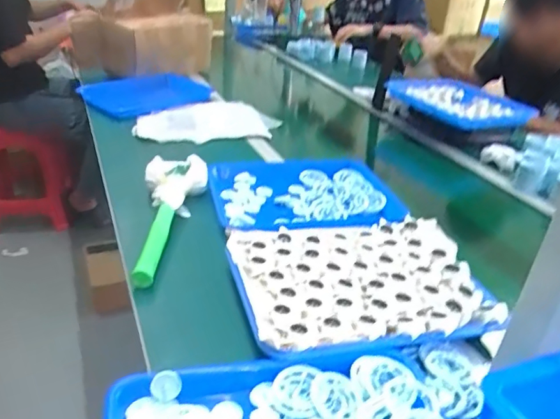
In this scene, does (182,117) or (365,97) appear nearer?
(182,117)

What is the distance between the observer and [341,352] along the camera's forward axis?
0.564 metres

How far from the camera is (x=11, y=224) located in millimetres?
2078

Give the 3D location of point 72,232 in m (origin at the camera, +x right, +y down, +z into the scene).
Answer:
(-0.956, 0.106, 2.247)

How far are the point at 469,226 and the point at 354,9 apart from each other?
1388mm

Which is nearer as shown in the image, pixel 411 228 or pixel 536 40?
pixel 411 228

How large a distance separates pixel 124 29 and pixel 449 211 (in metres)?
1.277

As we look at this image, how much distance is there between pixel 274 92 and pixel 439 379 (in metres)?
2.269

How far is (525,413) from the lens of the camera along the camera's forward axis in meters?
0.453

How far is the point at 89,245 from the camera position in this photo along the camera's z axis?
1779 mm

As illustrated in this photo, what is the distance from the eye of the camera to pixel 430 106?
1345mm

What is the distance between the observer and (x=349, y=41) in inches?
87.93

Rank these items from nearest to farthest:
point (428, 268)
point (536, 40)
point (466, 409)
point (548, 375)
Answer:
1. point (548, 375)
2. point (466, 409)
3. point (428, 268)
4. point (536, 40)

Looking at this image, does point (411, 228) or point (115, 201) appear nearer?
point (411, 228)

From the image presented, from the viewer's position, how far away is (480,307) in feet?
2.165

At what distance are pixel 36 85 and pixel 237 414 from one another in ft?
6.549

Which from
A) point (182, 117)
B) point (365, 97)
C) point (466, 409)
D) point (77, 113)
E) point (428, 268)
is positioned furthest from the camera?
point (77, 113)

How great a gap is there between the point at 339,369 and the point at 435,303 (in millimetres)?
184

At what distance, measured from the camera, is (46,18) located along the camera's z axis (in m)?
2.279

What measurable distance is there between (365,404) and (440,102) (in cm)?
105.6

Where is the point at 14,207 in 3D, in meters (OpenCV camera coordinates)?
(-1.167, -0.008, 2.137)

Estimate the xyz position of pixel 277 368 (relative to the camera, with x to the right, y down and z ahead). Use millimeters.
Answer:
(-3, 175, 542)

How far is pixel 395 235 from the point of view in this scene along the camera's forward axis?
0.792 meters
